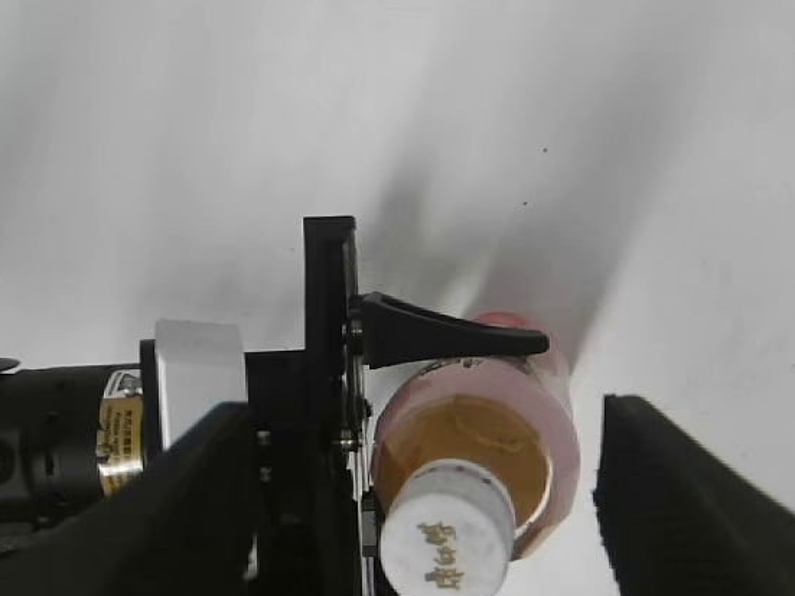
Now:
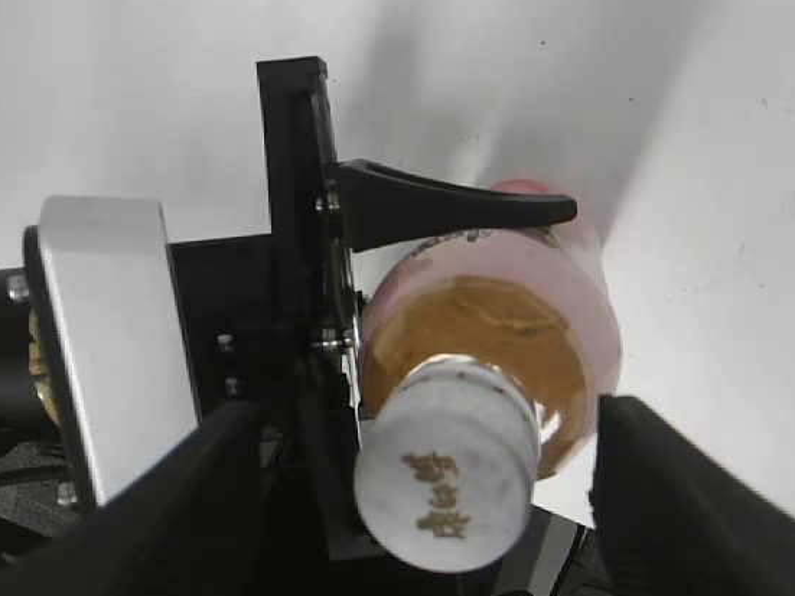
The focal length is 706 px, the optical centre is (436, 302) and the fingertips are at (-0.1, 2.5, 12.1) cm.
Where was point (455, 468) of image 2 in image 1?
[455, 534]
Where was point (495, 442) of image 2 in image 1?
[484, 515]
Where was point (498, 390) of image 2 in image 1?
[486, 481]
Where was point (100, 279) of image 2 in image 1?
[196, 383]
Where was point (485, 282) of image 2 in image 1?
[477, 400]
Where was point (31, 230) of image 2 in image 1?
[147, 343]
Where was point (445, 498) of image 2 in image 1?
[446, 557]
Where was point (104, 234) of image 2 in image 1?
[202, 351]
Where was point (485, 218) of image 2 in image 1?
[475, 346]
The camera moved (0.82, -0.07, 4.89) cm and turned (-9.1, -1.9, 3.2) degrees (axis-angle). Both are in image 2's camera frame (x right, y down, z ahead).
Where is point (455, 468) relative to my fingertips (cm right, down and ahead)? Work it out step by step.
In image 1: (455, 534)
Lens distortion: small
With the camera's turn undone = (455, 534) rotated by (9.1, 1.9, -3.2) degrees = (487, 413)
Shift in y = 413 - 468 = -55 px
Pixels from centre = 413 - 302 = 111 px
Depth = (focal length * move down - pixels from centre * move ahead) / shift = (706 * (-0.07) - 111 * 4.89) / (-55) = (-49.42 - 542.79) / (-55) = -592.21 / (-55) = 10.8 cm
Right of the camera = (x - centre x) * depth / focal length = (455 - 436) * 10.8 / 706 = 0.3 cm
Down from the camera = (y - centre y) * depth / focal length = (468 - 302) * 10.8 / 706 = 2.5 cm
Offset = (right, down, depth) - fingertips = (0.3, 2.5, 10.8) - (-0.1, 2.5, 12.1) = (0.4, 0.0, -1.3) cm
Between the fingers? yes
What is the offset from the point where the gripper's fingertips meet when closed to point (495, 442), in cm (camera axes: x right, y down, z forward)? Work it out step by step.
In image 1: (484, 515)
Lens distortion: small
With the camera's turn undone = (484, 515) rotated by (9.1, 1.9, -3.2) degrees = (514, 394)
Shift in y = 394 - 442 = -48 px
Pixels from centre = 394 - 302 = 92 px
Depth = (focal length * move down - pixels from centre * move ahead) / shift = (706 * (-0.07) - 92 * 4.89) / (-48) = (-49.42 - 449.88) / (-48) = -499.3 / (-48) = 10.4 cm
Right of the camera = (x - centre x) * depth / focal length = (495 - 436) * 10.4 / 706 = 0.9 cm
Down from the camera = (y - centre y) * depth / focal length = (442 - 302) * 10.4 / 706 = 2.1 cm
Offset = (right, down, depth) - fingertips = (0.9, 2.1, 10.4) - (-0.1, 2.5, 12.1) = (1.0, -0.4, -1.7) cm
Between the fingers? maybe
